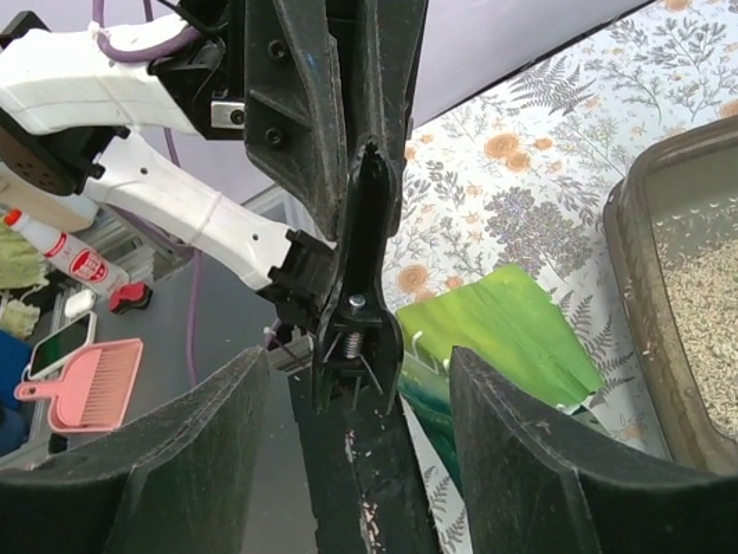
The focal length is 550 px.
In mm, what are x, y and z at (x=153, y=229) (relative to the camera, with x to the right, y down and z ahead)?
(-343, -75, 862)

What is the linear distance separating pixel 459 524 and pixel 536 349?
210mm

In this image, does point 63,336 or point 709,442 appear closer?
point 709,442

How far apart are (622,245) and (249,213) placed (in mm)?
358

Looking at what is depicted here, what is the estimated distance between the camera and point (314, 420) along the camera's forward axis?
0.621m

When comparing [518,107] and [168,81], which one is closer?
[168,81]

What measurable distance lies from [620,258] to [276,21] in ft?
1.312

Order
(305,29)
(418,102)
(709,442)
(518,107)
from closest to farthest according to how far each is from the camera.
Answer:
(305,29), (709,442), (518,107), (418,102)

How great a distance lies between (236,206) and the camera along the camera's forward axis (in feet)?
1.820

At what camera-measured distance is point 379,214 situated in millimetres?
135

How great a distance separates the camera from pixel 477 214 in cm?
68.0

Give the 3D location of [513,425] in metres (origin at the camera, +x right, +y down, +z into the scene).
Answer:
(0.024, 0.025, 0.091)

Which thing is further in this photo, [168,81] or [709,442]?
[709,442]

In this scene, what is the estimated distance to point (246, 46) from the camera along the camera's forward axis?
0.607 feet

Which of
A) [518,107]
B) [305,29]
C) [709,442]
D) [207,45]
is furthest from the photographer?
[518,107]

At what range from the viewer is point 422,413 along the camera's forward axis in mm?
434

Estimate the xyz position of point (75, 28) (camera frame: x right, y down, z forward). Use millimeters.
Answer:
(-365, -309, 674)

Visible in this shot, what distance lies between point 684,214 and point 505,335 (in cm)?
29.3

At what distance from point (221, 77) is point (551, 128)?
0.523m

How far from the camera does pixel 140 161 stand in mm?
504

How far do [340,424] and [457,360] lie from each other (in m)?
0.485

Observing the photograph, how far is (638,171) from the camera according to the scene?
469 mm

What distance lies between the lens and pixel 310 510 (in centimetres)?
56.3
